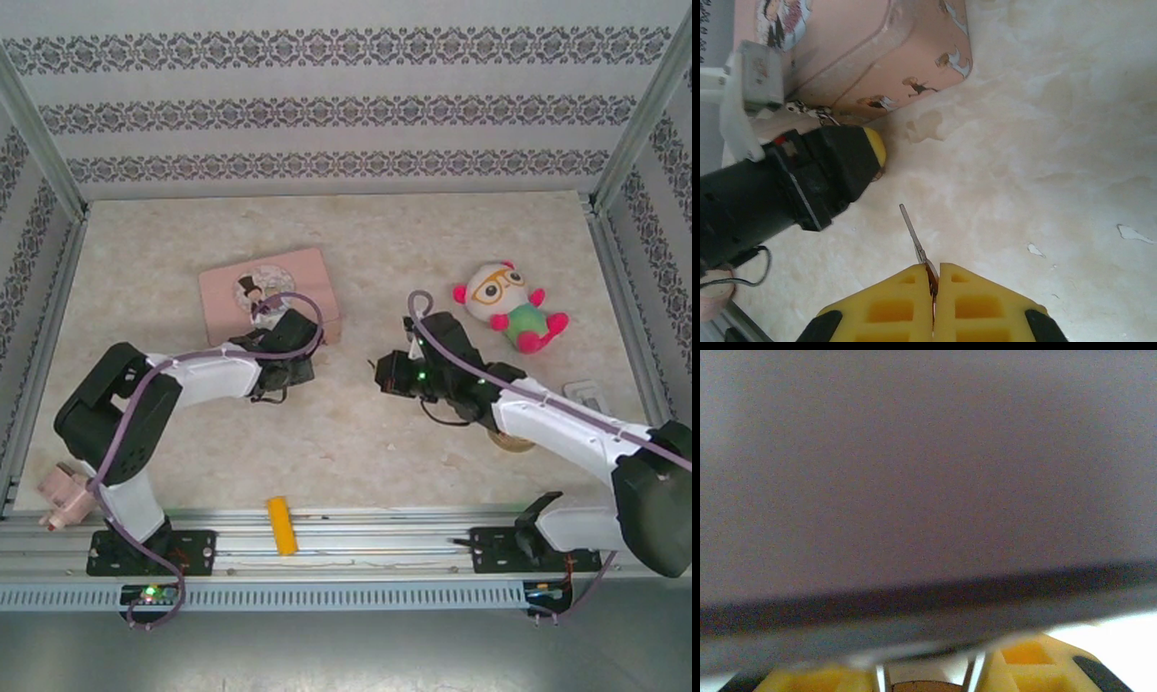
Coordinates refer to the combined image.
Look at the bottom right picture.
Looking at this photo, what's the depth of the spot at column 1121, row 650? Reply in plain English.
It's roughly 112 mm from the lens.
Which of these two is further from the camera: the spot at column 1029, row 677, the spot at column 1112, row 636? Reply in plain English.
The spot at column 1112, row 636 is deeper.
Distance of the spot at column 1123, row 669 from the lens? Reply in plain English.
I'd say 112 mm.
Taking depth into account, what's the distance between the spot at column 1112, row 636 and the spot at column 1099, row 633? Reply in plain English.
roughly 6 mm
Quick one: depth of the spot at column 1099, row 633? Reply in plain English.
Roughly 110 mm from the viewpoint.
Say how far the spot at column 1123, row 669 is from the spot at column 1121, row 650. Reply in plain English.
8 mm or so.
